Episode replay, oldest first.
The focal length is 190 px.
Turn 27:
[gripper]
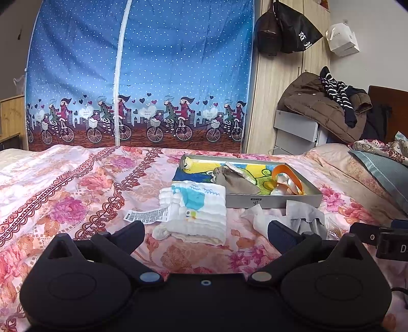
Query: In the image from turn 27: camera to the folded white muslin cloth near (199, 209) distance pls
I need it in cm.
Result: 32.3 cm
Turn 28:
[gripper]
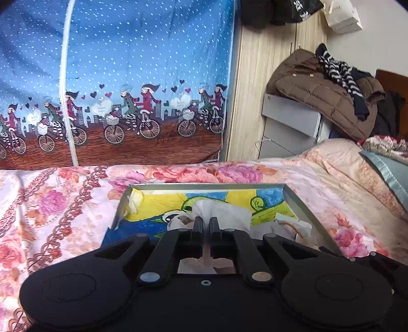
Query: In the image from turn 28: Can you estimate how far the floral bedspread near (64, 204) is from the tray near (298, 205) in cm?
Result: 50.1 cm
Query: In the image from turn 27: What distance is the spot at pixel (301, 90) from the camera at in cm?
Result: 110.5 cm
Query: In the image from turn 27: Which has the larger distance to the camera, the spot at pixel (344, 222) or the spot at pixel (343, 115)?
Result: the spot at pixel (343, 115)
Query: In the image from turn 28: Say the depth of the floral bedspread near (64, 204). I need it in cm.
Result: 32.2 cm
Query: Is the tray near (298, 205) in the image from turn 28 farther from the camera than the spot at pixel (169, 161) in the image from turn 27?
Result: no
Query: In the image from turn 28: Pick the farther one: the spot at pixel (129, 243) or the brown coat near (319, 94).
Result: the brown coat near (319, 94)
